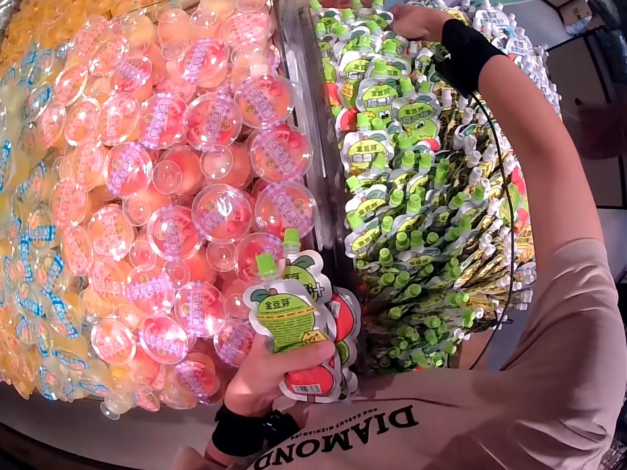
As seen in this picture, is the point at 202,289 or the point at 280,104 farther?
the point at 202,289

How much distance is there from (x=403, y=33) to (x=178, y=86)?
36.7cm

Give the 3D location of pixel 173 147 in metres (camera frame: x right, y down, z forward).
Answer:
(-0.206, -0.129, 0.360)

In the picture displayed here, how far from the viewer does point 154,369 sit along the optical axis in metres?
0.36

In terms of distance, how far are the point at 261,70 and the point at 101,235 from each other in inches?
12.39

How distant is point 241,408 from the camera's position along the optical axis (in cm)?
27.6

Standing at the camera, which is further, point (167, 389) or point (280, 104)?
point (167, 389)

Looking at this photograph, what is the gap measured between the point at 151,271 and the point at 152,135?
177mm

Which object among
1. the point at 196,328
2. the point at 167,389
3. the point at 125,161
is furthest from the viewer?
the point at 167,389

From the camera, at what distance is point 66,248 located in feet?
0.95

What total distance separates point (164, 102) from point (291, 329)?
30.7 cm

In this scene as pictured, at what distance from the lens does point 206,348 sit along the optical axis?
0.43 meters

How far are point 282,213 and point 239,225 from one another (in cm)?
5.4

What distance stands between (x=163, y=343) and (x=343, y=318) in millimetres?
252

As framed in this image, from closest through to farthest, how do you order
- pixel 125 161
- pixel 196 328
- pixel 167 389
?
pixel 125 161 → pixel 196 328 → pixel 167 389

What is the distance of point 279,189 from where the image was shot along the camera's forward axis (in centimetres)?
32.8

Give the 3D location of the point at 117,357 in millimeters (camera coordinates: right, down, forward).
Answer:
(-287, 184, 307)

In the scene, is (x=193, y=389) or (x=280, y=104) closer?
(x=280, y=104)

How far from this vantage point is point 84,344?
33.6 cm

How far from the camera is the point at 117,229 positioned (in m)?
0.31

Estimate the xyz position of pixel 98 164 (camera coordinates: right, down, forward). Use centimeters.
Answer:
(-28.0, -9.1, 27.6)

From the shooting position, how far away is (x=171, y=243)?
324mm

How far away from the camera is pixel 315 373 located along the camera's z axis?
0.825ft
